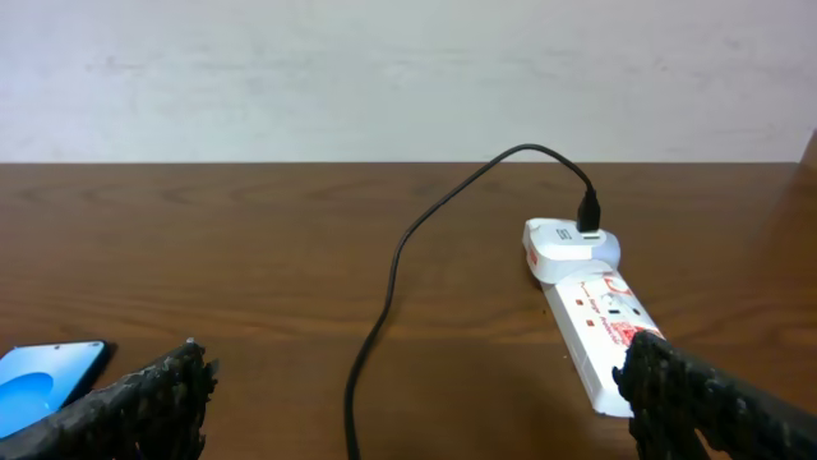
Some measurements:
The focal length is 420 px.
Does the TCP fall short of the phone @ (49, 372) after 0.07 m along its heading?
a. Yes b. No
a. Yes
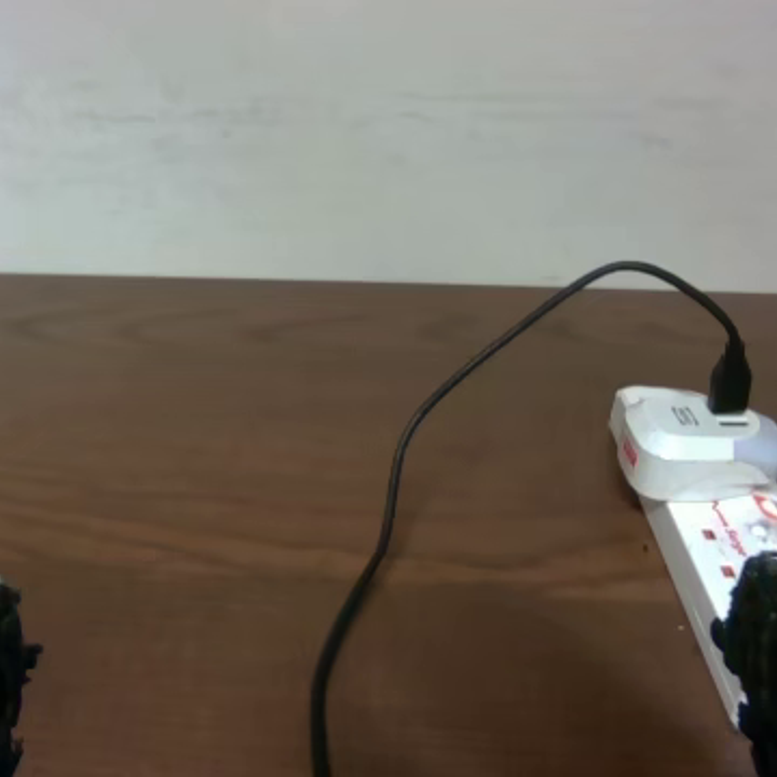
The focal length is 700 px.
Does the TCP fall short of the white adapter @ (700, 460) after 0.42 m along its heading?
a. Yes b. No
b. No
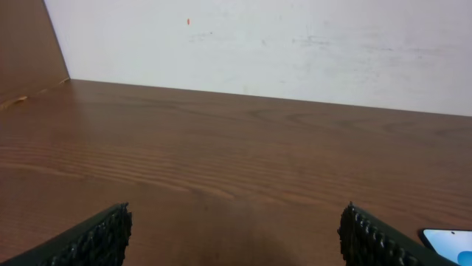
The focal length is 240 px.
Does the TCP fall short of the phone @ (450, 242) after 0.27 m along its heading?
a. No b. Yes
a. No
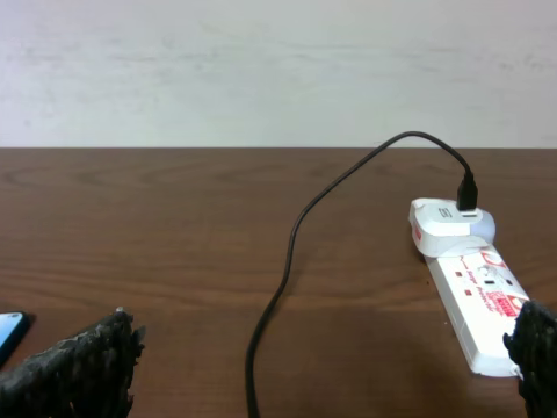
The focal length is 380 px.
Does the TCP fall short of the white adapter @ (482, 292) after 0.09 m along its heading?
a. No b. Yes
b. Yes
